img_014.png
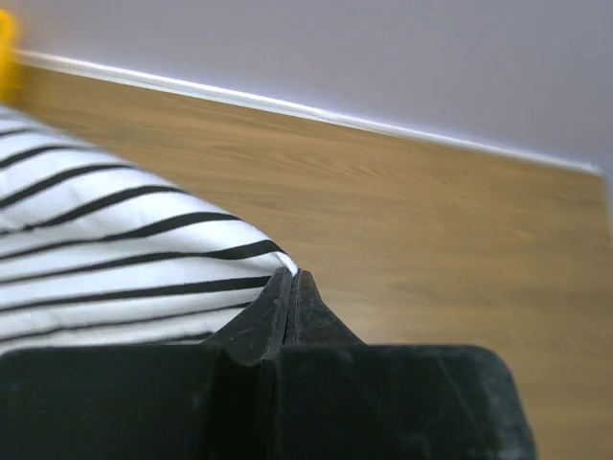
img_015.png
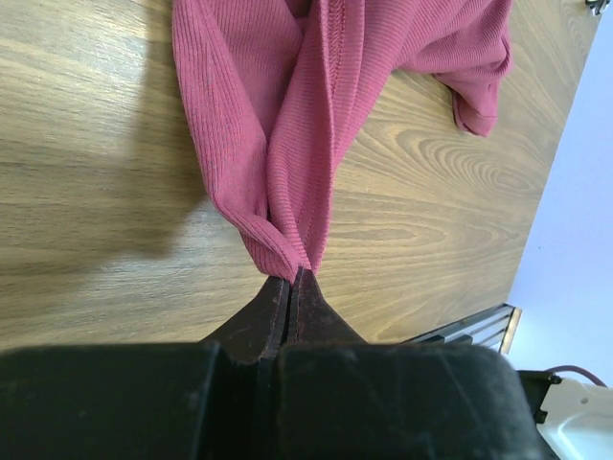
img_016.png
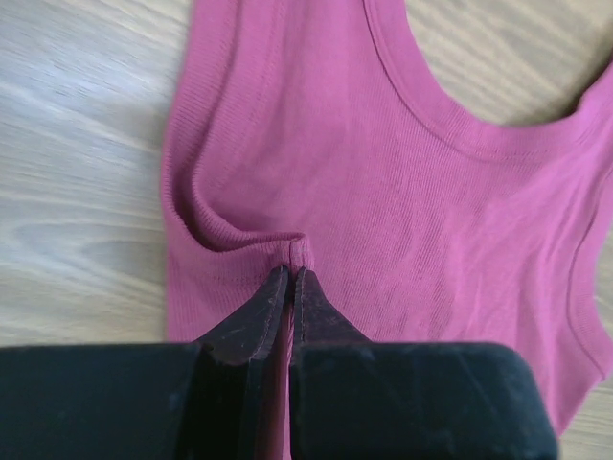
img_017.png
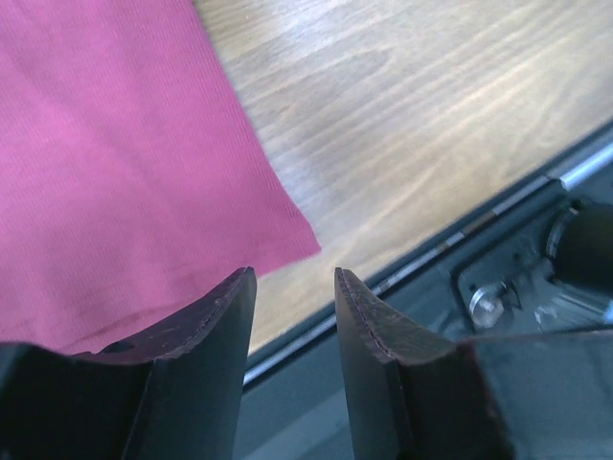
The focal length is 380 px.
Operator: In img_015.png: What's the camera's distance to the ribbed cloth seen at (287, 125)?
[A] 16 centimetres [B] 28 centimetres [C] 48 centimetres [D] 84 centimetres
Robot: [A]
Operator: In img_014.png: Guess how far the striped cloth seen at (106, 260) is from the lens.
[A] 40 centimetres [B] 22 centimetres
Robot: [B]
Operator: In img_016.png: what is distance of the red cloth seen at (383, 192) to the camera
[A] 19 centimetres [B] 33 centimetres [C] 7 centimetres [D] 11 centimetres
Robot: [A]
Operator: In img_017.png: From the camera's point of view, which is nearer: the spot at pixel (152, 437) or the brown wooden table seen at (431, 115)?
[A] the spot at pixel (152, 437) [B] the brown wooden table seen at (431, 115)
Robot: [A]
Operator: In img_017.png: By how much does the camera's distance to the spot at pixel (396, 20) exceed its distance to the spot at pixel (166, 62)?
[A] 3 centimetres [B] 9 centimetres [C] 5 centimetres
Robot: [A]
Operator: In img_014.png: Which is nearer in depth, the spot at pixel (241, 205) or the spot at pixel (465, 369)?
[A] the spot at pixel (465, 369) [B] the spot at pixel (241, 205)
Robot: [A]
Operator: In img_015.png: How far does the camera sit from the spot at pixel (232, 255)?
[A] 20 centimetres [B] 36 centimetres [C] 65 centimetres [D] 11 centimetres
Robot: [A]
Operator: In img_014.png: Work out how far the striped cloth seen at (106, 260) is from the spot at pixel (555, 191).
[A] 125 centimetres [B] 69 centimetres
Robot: [B]
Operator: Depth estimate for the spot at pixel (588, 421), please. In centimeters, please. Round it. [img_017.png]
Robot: 3 centimetres.
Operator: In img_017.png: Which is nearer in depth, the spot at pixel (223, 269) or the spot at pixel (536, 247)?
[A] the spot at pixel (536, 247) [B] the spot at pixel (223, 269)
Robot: [B]
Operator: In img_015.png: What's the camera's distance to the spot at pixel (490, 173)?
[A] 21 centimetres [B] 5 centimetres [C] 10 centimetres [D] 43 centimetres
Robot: [D]
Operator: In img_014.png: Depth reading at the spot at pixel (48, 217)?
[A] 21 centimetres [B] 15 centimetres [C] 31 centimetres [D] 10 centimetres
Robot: [A]
